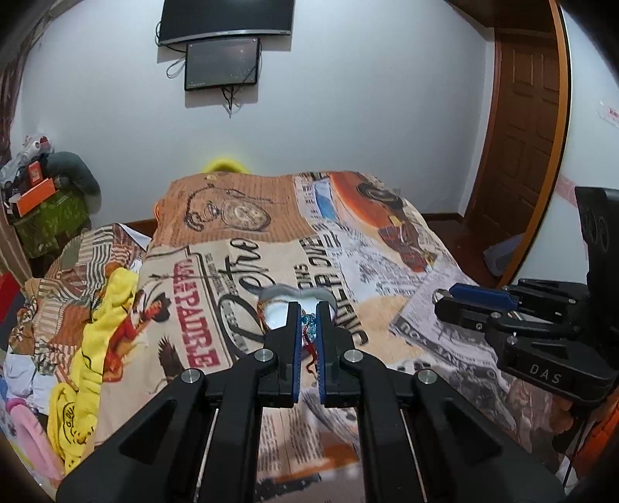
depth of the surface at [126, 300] The camera sees the surface at [126, 300] at a depth of 14.8 in.
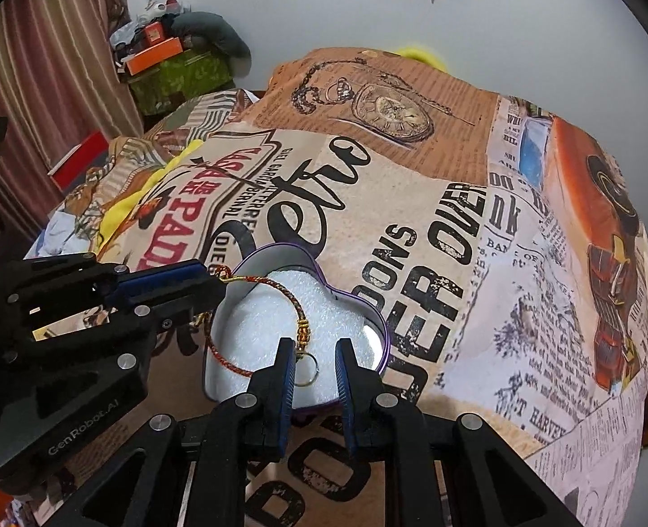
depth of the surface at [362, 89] The camera sees the surface at [362, 89] at a depth of 14.8 in.
